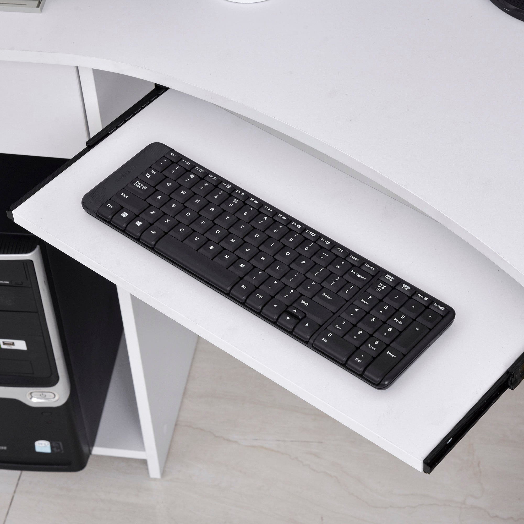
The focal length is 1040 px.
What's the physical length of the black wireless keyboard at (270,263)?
35.8 cm
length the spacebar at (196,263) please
8.5 cm
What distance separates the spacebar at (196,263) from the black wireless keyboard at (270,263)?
7.4 cm
